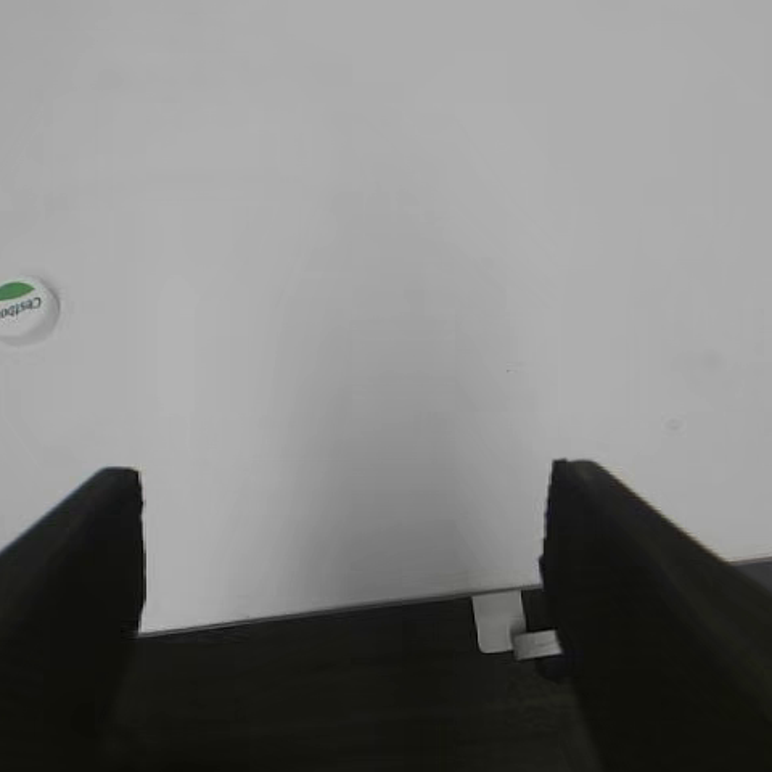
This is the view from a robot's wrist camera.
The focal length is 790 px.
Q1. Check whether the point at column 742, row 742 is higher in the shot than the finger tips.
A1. No.

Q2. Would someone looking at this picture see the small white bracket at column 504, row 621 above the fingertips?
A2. No.

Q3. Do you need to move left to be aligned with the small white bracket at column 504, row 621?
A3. No.

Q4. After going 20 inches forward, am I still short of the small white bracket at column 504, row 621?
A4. No.

